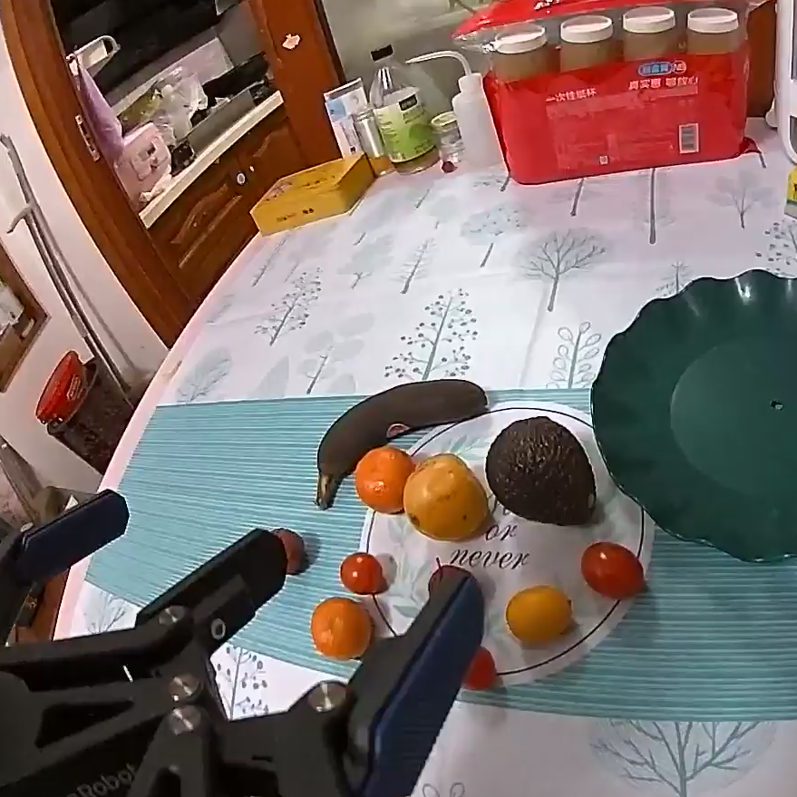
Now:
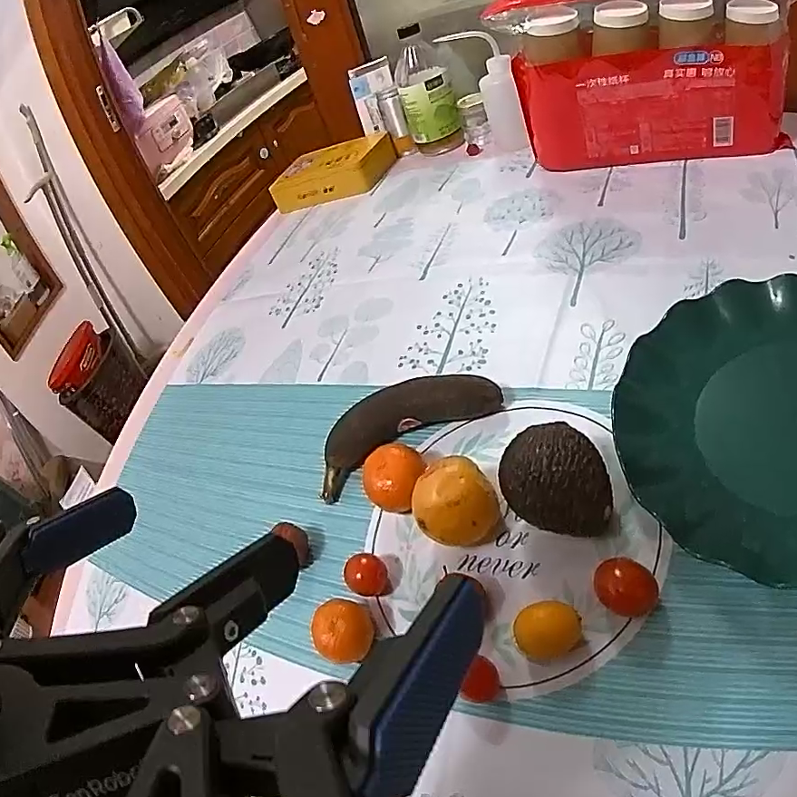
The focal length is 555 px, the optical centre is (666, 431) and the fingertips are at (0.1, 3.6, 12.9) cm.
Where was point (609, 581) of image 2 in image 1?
[596, 565]
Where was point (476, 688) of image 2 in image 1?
[474, 677]
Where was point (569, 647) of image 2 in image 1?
[561, 631]
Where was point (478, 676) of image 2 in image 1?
[477, 669]
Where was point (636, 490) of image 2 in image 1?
[617, 479]
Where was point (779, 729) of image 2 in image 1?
[768, 700]
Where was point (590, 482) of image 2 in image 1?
[573, 473]
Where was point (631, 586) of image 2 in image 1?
[617, 569]
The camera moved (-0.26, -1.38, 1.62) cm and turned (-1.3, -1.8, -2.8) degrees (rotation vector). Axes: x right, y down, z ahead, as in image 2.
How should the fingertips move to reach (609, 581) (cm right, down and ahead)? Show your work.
Same point in image 1: (596, 565)
Lens distortion: small
Without the rotation = (596, 565) rotated by (1.3, 1.8, 2.8) degrees = (608, 548)
Shift in y = 548 - 581 = -33 px
Pixels from centre = 548 - 431 = 117 px
Depth = (focal length · move down - pixels from centre · move ahead) / shift = (555 · (-1.38) - 117 · 1.62) / (-33) = (-765.9 - 189.54) / (-33) = -955.44 / (-33) = 29.0 cm
Right of the camera ≈ -3.1 cm
Down from the camera ≈ 8.1 cm
From the fingertips = (right, down, depth) - fingertips = (-3.1, 8.1, 29.0) - (0.1, 3.6, 12.9) = (-3.2, 4.5, 16.1) cm
Between the fingers? no
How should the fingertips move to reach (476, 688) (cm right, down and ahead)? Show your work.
Same point in image 1: (474, 677)
Lens distortion: too large to triangulate
Depth ≈ 25.7 cm
Right of the camera ≈ -10.0 cm
Down from the camera ≈ 13.5 cm
From the fingertips = (right, down, depth) - fingertips = (-10.0, 13.5, 25.7) - (0.1, 3.6, 12.9) = (-10.1, 9.9, 12.8) cm
Between the fingers? no
